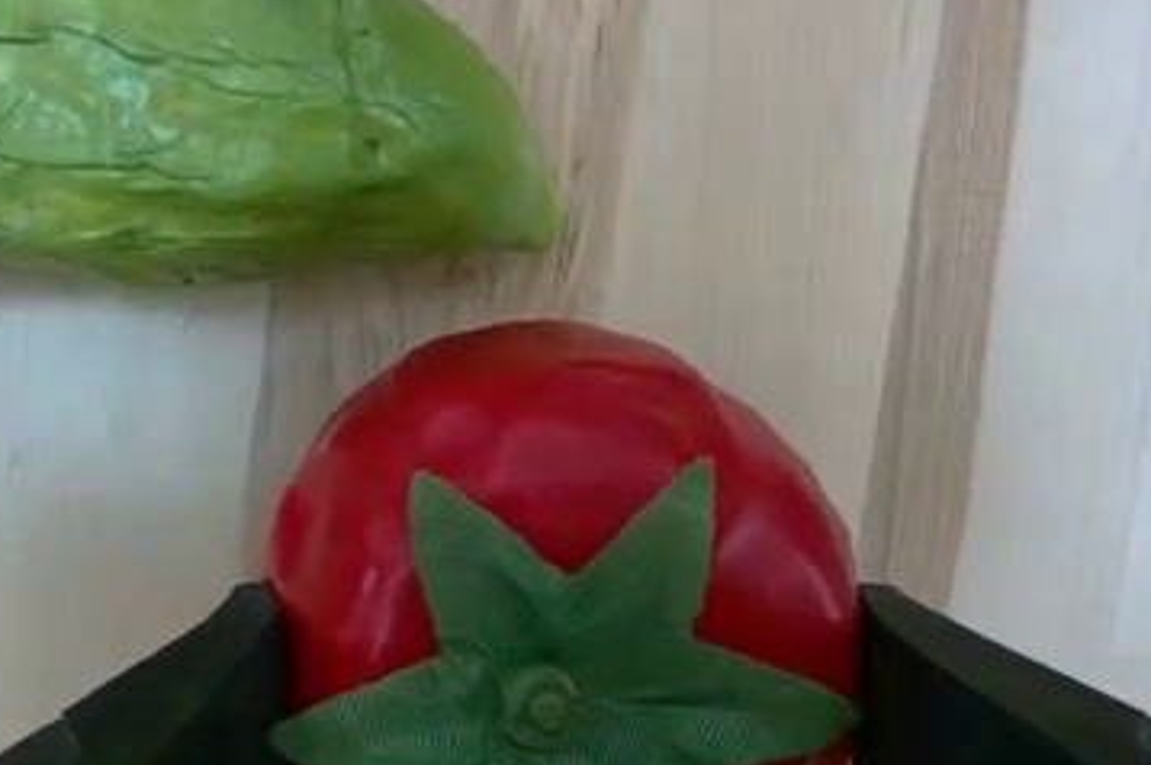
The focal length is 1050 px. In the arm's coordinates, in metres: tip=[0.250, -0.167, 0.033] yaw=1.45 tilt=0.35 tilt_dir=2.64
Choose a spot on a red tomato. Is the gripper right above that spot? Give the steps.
Red tomato: at (561, 644)
Spot straight below the gripper: (572, 642)
Error right in the image ≈ -0.007 m
Error up in the image ≈ 0.004 m
Image right, in the arm's axes = (cos(yaw), sin(yaw)) = (cos(1.45), sin(1.45)) = (0.121, 0.993)
Image up, in the arm's axes = (-sin(yaw), cos(yaw)) = (-0.993, 0.121)
Move = error right * image right + error up * image up = -0.007 * (0.121, 0.993) + 0.004 * (-0.993, 0.121) = (-0.005, -0.006) m
Goal = tip + move = (0.250, -0.167) + (-0.005, -0.006) = (0.245, -0.173) m
Distance to move = sqrt((-0.005)^2 + (-0.006)^2) = 0.008 m
Lined up (within 0.02 m)? 0.008 < 0.02, so yes
